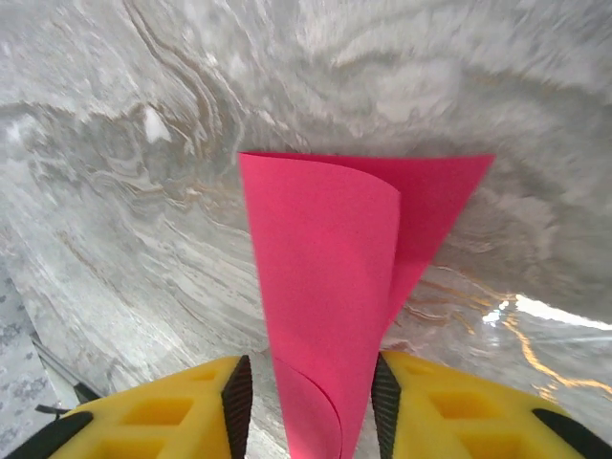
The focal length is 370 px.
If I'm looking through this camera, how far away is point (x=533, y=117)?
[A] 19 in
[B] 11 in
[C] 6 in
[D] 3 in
D

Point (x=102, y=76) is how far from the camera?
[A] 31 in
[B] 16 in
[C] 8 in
C

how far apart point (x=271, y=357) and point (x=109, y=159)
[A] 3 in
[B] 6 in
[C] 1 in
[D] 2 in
B

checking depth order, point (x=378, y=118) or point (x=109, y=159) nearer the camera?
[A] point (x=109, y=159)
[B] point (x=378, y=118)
B

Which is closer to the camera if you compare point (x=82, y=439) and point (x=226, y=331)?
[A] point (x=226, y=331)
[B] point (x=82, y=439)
B

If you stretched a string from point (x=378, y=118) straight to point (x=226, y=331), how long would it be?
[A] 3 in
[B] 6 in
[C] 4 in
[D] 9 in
B

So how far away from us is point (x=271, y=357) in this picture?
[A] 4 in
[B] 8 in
B

